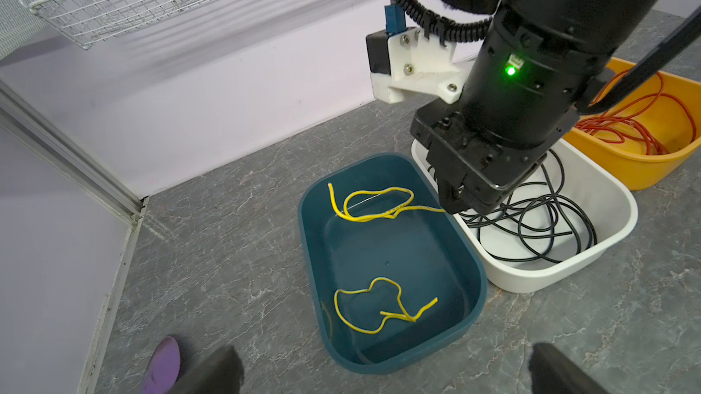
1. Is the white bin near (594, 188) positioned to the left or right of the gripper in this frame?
right
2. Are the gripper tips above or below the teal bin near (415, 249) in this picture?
In the picture, the gripper tips are below the teal bin near (415, 249).
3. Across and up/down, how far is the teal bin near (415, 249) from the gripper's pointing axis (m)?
The sideways and vertical offset from the gripper's axis to the teal bin near (415, 249) is 0.050 metres to the right and 0.136 metres down.
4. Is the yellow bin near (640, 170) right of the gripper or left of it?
Right!
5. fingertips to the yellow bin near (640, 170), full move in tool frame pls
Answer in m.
Shift 0.296 metres to the right, 0.033 metres down and 0.240 metres forward.
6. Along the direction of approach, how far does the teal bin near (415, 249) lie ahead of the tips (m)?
About 0.246 metres along the axis.
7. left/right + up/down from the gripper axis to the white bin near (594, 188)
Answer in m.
The alignment correction needed for the white bin near (594, 188) in the end effector's frame is 0.242 metres to the right and 0.049 metres down.
